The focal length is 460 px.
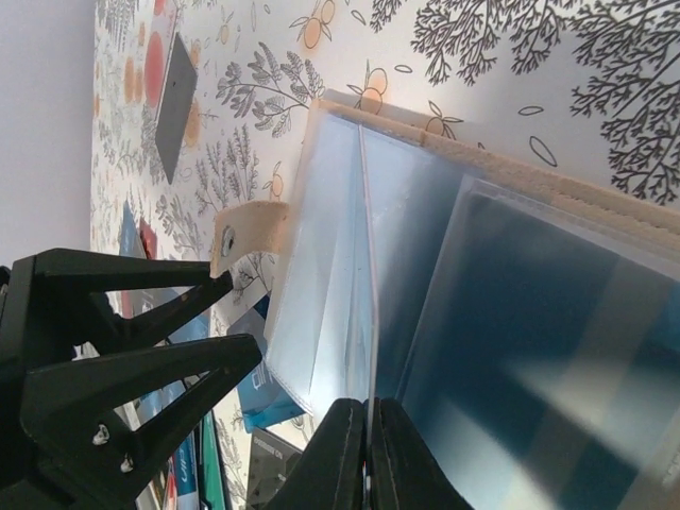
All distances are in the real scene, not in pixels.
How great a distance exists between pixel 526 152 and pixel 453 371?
5.2cm

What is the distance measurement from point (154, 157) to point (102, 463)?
0.805ft

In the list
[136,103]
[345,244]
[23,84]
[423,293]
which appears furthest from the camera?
[23,84]

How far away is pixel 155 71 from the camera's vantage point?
0.344 meters

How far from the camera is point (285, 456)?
0.634 feet

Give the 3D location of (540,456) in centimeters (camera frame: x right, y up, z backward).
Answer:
(3.9, -3.9, -8.5)

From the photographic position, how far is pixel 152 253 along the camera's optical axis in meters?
0.368

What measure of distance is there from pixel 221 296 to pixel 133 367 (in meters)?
0.073

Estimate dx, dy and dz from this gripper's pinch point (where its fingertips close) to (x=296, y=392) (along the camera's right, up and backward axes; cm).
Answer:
(-2.2, -1.5, -6.9)

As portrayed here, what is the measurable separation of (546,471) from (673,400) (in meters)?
0.028

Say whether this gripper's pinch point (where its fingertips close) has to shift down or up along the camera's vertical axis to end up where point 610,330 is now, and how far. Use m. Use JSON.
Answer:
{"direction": "up", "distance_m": 0.022}

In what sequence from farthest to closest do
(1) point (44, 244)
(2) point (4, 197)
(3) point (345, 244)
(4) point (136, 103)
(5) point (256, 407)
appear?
1. (1) point (44, 244)
2. (2) point (4, 197)
3. (4) point (136, 103)
4. (5) point (256, 407)
5. (3) point (345, 244)

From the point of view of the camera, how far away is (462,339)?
3.96 inches

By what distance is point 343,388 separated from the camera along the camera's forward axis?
0.144 m

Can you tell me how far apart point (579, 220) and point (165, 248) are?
308 millimetres

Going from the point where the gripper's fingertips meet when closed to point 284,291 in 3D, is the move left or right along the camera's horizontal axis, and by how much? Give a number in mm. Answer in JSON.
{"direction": "left", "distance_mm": 27}

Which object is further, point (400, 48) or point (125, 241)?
point (125, 241)

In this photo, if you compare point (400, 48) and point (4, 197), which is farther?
point (4, 197)

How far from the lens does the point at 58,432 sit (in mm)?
148

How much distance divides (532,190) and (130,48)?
16.87 inches

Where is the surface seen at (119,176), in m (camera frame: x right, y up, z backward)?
(-0.220, 0.078, -0.468)

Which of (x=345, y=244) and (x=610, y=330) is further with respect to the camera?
(x=345, y=244)

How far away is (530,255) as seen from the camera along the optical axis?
0.087 metres

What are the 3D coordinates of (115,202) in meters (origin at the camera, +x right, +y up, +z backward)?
(-0.237, 0.055, -0.493)

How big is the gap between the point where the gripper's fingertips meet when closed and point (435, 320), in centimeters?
2.8

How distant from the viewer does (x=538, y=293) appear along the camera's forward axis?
3.38 inches

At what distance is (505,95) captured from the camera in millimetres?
103
